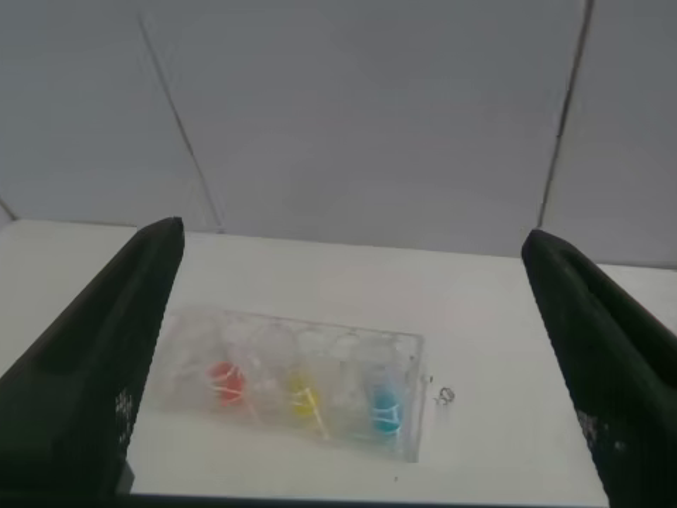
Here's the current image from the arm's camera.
Pixel (47,223) closer than pixel (536,446)? Yes or no?
No

Pixel (264,443) closer than pixel (467,308)? Yes or no?
Yes

Pixel (3,291) closer than pixel (308,40)? Yes or no?
No

